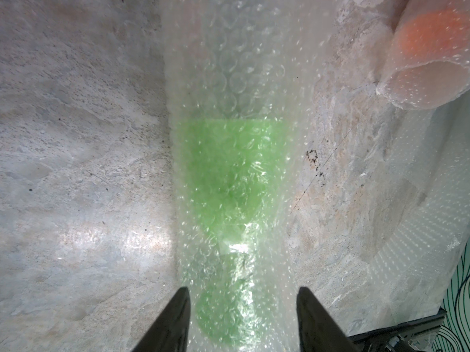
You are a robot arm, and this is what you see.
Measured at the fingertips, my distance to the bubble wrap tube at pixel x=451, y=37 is 0.29 m.
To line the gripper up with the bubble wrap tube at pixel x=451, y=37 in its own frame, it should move 0.20 m right and 0.12 m up.
